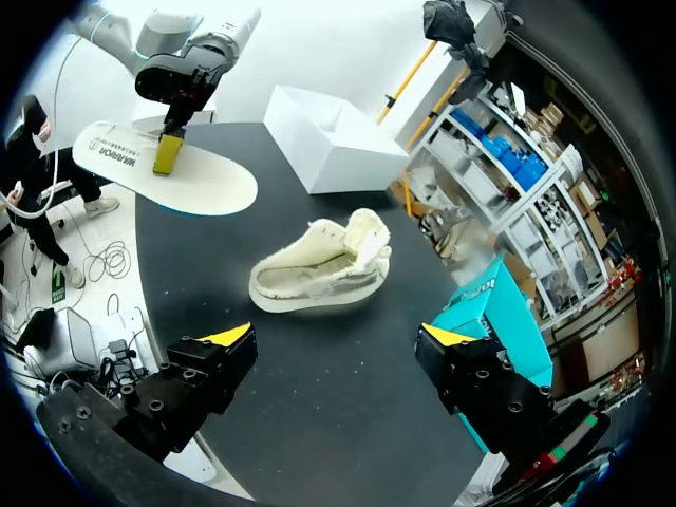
For the shoe @ <317, 269> versus the insole @ <201, 185>, the deeper object is the shoe.
Pixel <207, 105> and pixel <208, 93> differ in depth, and the closer of them is pixel <208, 93>.
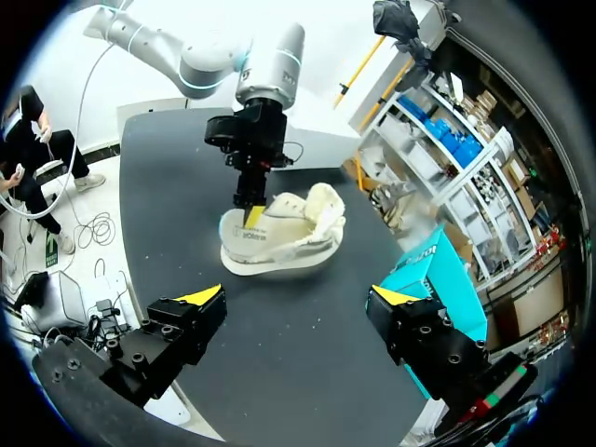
For the teal shoebox @ <439, 271> versus pixel <257, 232>, the deeper object is the teal shoebox @ <439, 271>.
The shoe @ <278, 238> and pixel <348, 228> differ in depth, and the closer of them is the shoe @ <278, 238>.
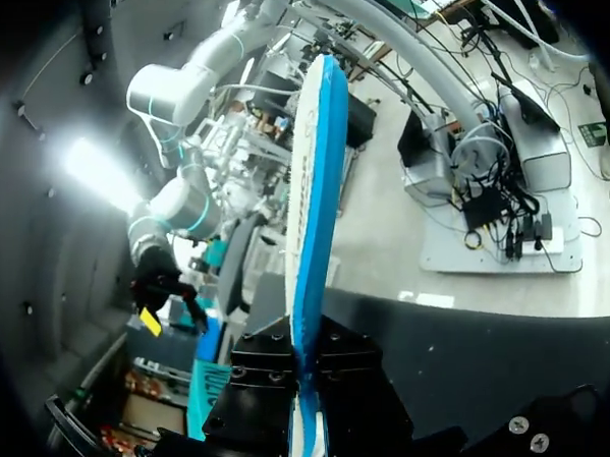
For the insole @ <311, 223> versus pixel <376, 181>, the deeper object is pixel <376, 181>.
Pixel <393, 196> and pixel <454, 194> differ in depth, and the closer of them is pixel <454, 194>.
